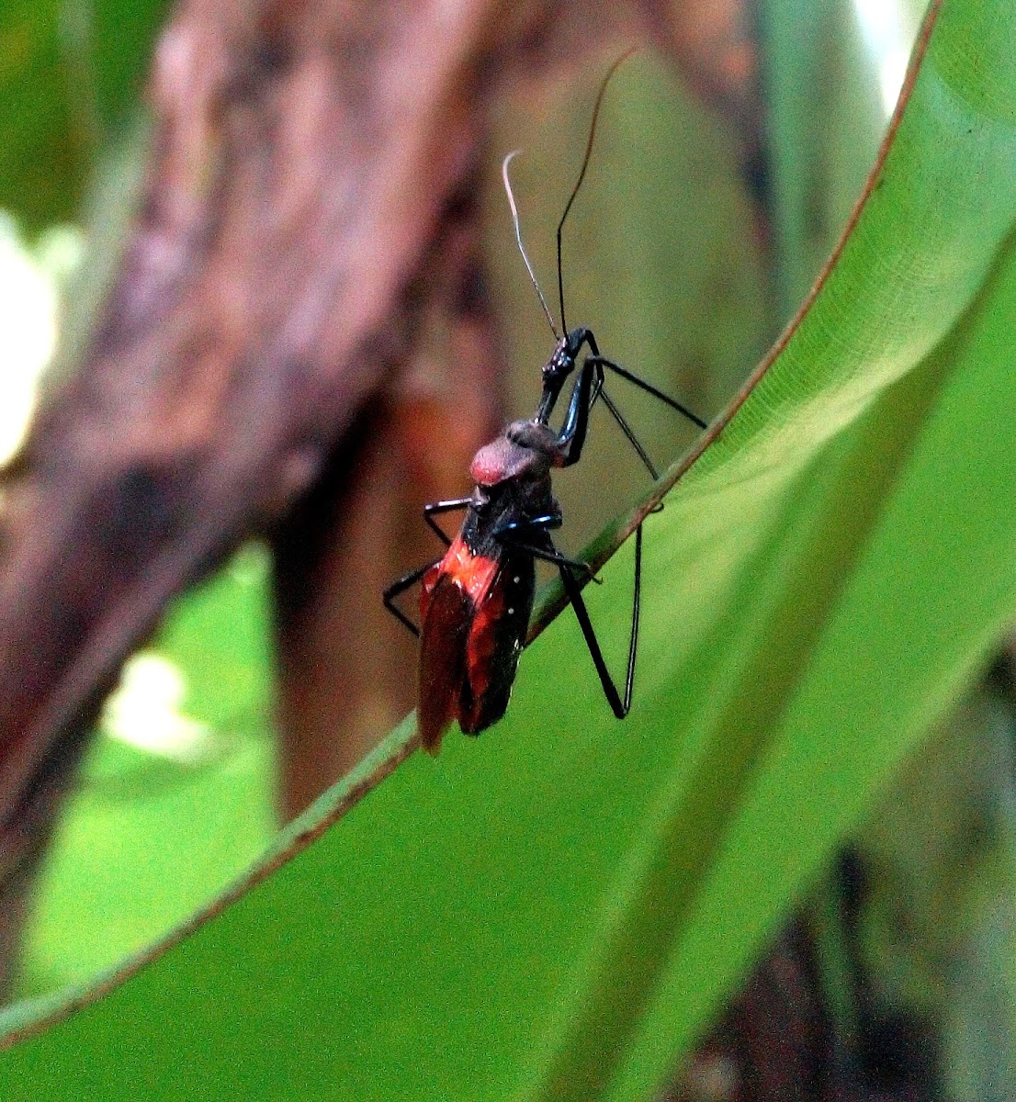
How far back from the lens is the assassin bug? The camera is 9.3 centimetres from the assassin bug.
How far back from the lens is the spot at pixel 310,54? The camera is 13.1 centimetres from the spot at pixel 310,54.
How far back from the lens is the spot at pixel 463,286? The camera is 12.1 centimetres from the spot at pixel 463,286.
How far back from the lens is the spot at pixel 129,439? The camera is 12.0 centimetres from the spot at pixel 129,439.
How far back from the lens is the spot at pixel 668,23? The camera is 12.1 centimetres from the spot at pixel 668,23.
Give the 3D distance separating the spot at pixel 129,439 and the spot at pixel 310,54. roughly 3.3 centimetres
